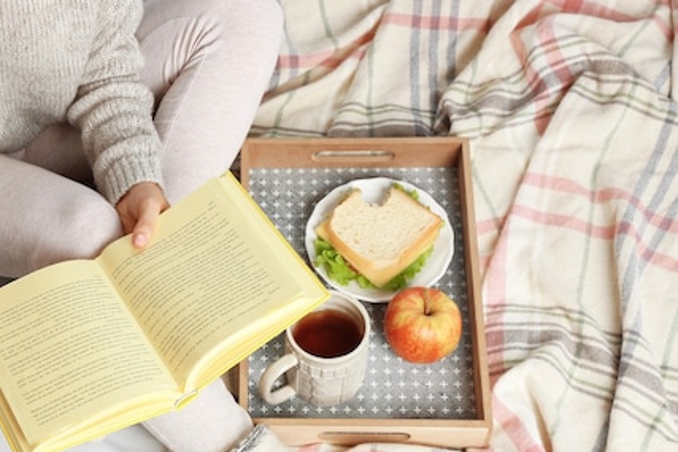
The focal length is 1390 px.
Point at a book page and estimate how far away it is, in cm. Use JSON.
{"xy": [211, 278], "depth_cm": 119.5}
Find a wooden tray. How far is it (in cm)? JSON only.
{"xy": [389, 376], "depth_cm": 139.0}
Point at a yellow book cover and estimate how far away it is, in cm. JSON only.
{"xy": [137, 322], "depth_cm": 119.5}
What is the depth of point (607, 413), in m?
1.37
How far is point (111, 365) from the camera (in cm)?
114.8
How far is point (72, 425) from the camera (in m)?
1.11
